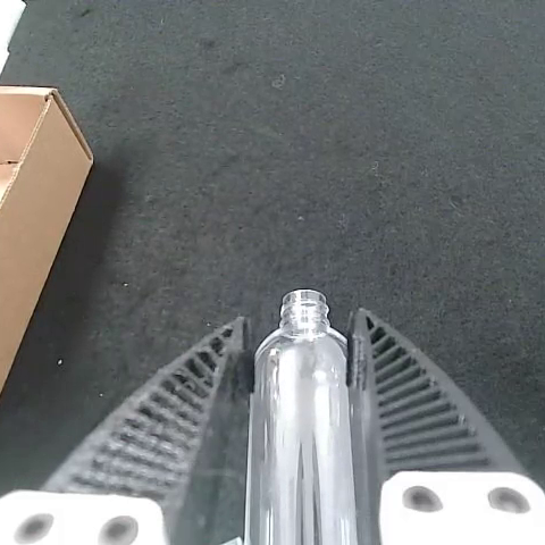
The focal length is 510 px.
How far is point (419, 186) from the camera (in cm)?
26.9
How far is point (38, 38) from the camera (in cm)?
37.9
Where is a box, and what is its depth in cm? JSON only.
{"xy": [8, 193], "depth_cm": 23.0}
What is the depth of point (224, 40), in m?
0.35
